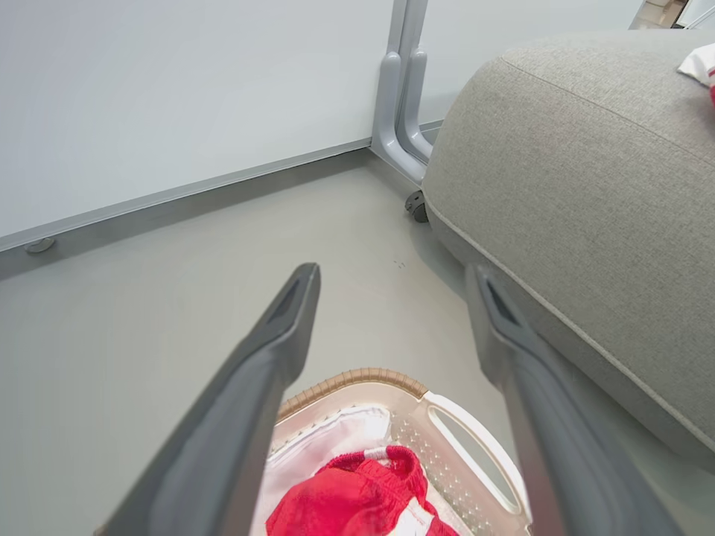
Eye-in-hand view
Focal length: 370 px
How far off is the grey post seen at x=404, y=96 from whoever took this picture? Answer: 691 millimetres
If I'm looking through this camera, how far away is the basket seen at x=352, y=375? Answer: 309 millimetres
Order the spot at x=133, y=350 and the seat seen at x=613, y=186 by distance to the camera: which is closest? Answer: The seat seen at x=613, y=186
